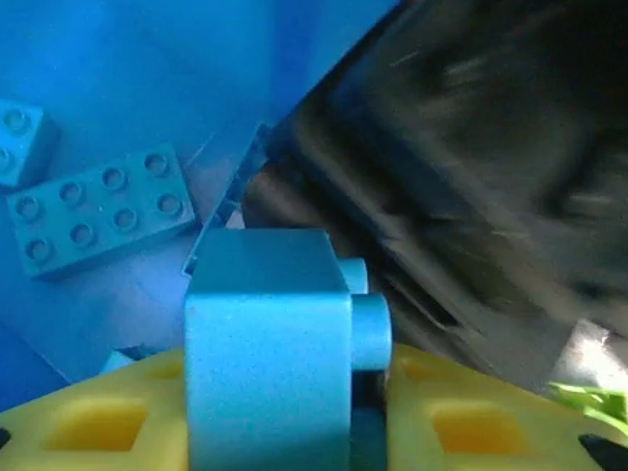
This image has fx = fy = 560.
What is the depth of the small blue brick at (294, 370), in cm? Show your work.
Actual span ≈ 1.9 cm
Edge pixels: (185, 370), (353, 370)
Apparent span = 353 - 185 = 168 px
Depth = focal length × actual span / apparent span = 560 × 1.9 / 168 = 6.3 cm
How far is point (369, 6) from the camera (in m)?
0.127
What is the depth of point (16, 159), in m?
0.208
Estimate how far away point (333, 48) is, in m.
0.152
